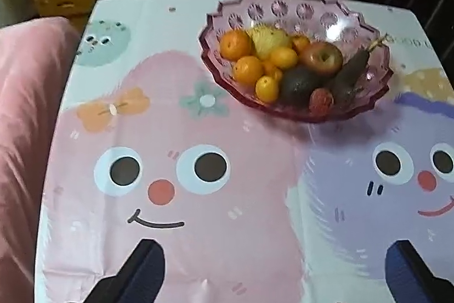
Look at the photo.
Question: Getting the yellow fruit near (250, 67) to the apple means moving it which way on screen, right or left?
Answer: right

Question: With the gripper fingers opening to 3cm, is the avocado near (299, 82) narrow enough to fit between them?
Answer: nope

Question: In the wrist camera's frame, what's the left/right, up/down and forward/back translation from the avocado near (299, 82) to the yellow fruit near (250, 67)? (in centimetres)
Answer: left: 6.2, then up: 2.3, then forward: 1.3

